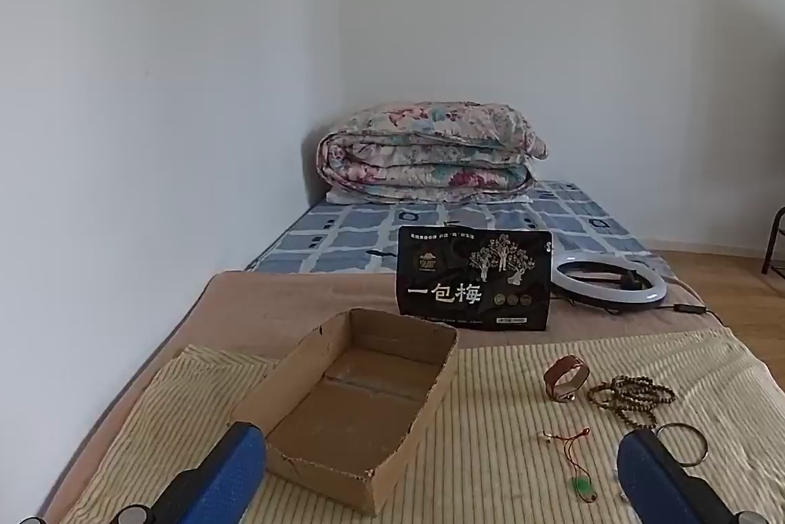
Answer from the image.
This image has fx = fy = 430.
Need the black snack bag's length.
23.5 centimetres

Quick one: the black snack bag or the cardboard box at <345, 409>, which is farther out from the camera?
the black snack bag

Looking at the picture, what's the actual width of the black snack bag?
15.1 centimetres

